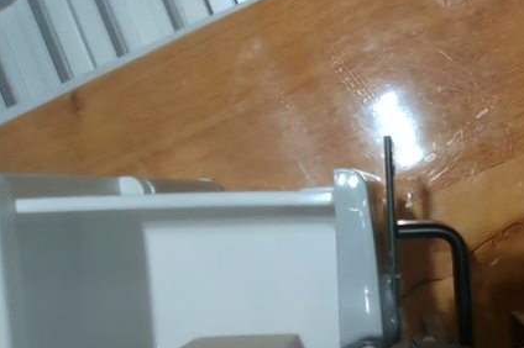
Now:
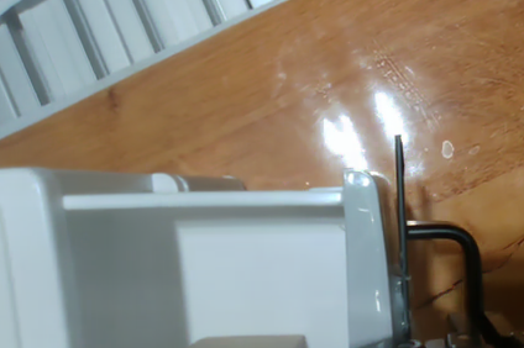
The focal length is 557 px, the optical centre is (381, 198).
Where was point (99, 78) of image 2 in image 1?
[63, 81]
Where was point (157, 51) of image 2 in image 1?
[120, 55]
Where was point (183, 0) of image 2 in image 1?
[145, 5]
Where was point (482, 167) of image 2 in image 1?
[438, 174]
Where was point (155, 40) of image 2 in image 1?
[119, 44]
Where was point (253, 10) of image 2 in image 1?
[214, 15]
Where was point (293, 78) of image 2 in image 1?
[252, 83]
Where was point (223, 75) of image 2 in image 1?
[182, 80]
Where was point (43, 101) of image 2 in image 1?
[9, 103]
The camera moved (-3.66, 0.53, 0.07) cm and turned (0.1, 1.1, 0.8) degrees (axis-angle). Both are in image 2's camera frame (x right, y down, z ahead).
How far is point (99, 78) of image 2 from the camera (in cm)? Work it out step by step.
Match in image 1: (63, 81)
Lens distortion: small
With the camera's turn undone = (63, 81) rotated by (-0.1, -1.1, -0.8) degrees = (47, 85)
Shift in x = 47 - 99 = -52 px
Pixels from centre = 47 - 381 = -334 px
Depth = (focal length * move right - pixels from centre * move ahead) / shift = (557 * (-3.66) - (-334) * 0.07) / (-52) = (-2038.62 - (-23.38)) / (-52) = -2015.24 / (-52) = 38.8 cm
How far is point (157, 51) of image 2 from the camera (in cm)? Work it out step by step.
Match in image 1: (120, 55)
Lens distortion: small
With the camera's turn undone = (120, 55) rotated by (-0.1, -1.1, -0.8) degrees = (105, 58)
Shift in x = 105 - 157 = -52 px
Pixels from centre = 105 - 381 = -276 px
Depth = (focal length * move right - pixels from centre * move ahead) / shift = (557 * (-3.66) - (-276) * 0.07) / (-52) = (-2038.62 - (-19.32)) / (-52) = -2019.3 / (-52) = 38.8 cm
